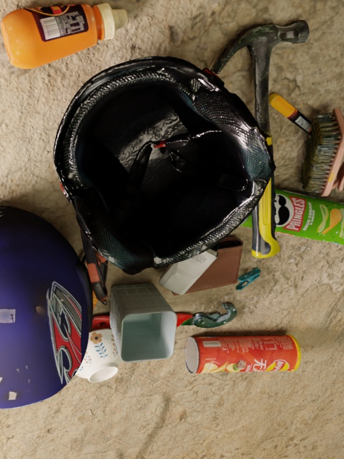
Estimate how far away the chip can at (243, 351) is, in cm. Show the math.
Opposite edges: (185, 354), (300, 353)
Physical span across the view ≈ 22.0 cm
Span in pixels = √((300 − 185)² + (354 − 353)²) = 115 px
Focal length ≈ 580 px
Distance from the camera = focal length × physical span ÷ span in pixels = 580 × 22.0 ÷ 115 = 111.0 cm
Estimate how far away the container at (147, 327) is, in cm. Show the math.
Opposite edges: (142, 283), (142, 361)
Physical span across the view ≈ 12.8 cm
Span in pixels = 361 − 283 = 78 px
Distance from the camera = focal length × physical span ÷ span in pixels = 580 × 12.8 ÷ 78 = 95.2 cm
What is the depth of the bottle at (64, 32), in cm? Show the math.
Opposite edges: (5, 50), (126, 12)
Physical span across the view ≈ 14.9 cm
Span in pixels = √((126 − 5)² + (50 − 12)²) = 127 px
Distance from the camera = focal length × physical span ÷ span in pixels = 580 × 14.9 ÷ 127 = 68.0 cm
